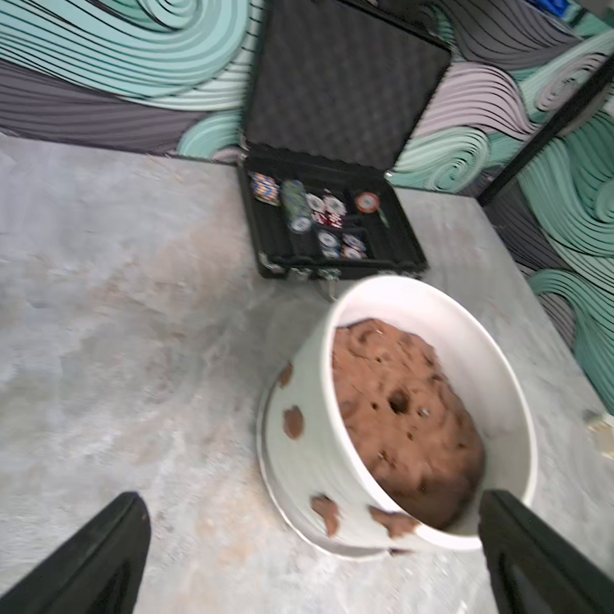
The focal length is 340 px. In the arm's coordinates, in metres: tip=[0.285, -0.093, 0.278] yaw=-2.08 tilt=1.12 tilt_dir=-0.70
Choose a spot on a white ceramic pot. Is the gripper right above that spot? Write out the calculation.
White ceramic pot: at (311, 465)
Going straight down, the gripper lands at: (199, 547)
Error right in the image ≈ 0.060 m
Error up in the image ≈ 0.045 m
Image right, in the arm's axes = (cos(yaw), sin(yaw)) = (cos(-2.08), sin(-2.08)) = (-0.487, -0.873)
Image up, in the arm's axes = (-sin(yaw), cos(yaw)) = (0.873, -0.487)
Move = error right × image right + error up × image up = 0.060 × (-0.487, -0.873) + 0.045 × (0.873, -0.487) = (0.010, -0.074) m
New position = tip + move = (0.285, -0.093) + (0.010, -0.074) = (0.295, -0.167) m
Distance to move = √(0.010² + (-0.074)²) = 0.075 m
Lined up (within 0.02 m)? 0.075 ≥ 0.02, so no
